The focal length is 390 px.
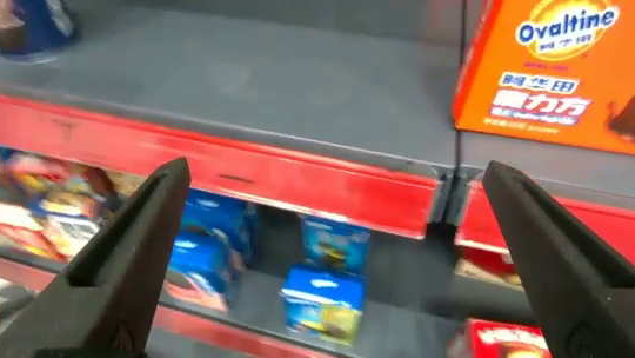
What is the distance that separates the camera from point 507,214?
11.0cm

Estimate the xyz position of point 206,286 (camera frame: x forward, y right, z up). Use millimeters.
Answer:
(522, -152, -147)

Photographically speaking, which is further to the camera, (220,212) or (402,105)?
(220,212)

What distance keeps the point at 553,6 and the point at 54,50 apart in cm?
34.9

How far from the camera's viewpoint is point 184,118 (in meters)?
0.26

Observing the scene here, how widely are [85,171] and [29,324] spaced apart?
25.83 inches

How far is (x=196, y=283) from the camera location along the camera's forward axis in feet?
1.71

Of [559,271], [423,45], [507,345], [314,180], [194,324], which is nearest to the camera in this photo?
[559,271]

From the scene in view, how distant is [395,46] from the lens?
31.6cm

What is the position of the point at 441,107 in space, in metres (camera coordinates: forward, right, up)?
(0.267, 0.085, 0.049)

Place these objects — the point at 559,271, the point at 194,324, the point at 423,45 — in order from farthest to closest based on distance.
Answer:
the point at 194,324 > the point at 423,45 > the point at 559,271

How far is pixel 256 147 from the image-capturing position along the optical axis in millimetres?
246

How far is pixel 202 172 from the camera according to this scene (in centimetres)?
26.5

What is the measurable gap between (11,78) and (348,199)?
271 millimetres

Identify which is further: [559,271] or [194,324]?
[194,324]

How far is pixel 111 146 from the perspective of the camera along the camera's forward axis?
0.27 meters

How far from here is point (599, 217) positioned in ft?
0.71

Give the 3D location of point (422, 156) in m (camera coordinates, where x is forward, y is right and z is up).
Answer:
(0.238, 0.064, 0.014)

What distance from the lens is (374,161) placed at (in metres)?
0.24

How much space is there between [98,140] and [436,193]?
9.31 inches

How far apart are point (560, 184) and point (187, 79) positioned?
25.9 centimetres

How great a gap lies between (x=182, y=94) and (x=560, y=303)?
259 mm

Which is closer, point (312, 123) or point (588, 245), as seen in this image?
point (588, 245)
